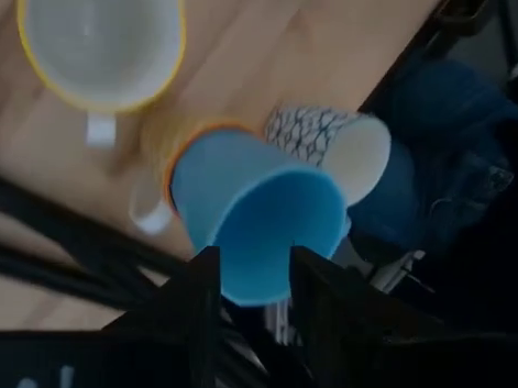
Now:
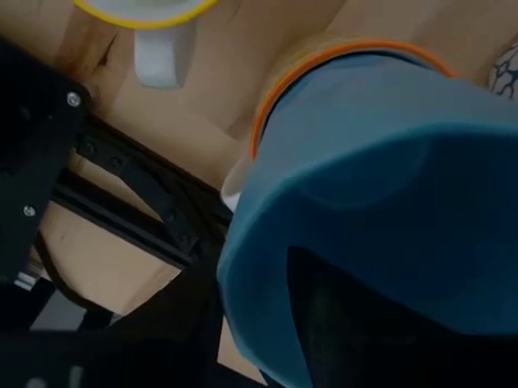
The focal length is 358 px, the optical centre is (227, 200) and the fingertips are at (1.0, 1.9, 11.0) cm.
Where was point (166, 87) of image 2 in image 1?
[103, 147]
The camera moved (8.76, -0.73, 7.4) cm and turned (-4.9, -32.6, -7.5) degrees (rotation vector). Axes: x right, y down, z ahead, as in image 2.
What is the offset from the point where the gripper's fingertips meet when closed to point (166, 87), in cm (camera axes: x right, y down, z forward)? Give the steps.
Match in image 1: (103, 147)
Lens distortion: small
With the camera's turn undone = (103, 147) rotated by (4.9, 32.6, 7.5) degrees = (322, 114)
Disparity in x = 322 - 166 = 156 px
Pixels from centre = 322 - 227 = 95 px
Depth = (focal length · move right - pixels from centre · move ahead) / disparity = (358 · 8.76 - 95 · 7.4) / 156 = (3136.08 - 703) / 156 = 2433.08 / 156 = 15.6 cm
Right of the camera = (x - centre x) · depth / focal length = (166 - 227) · 15.6 / 358 = -2.7 cm
Down from the camera = (y - centre y) · depth / focal length = (87 - 200) · 15.6 / 358 = -4.9 cm
Offset = (right, down, depth) - fingertips = (-2.7, -4.9, 15.6) - (1.0, 1.9, 11.0) = (-3.7, -6.8, 4.6) cm
Would the fingertips close on that exact spot? no
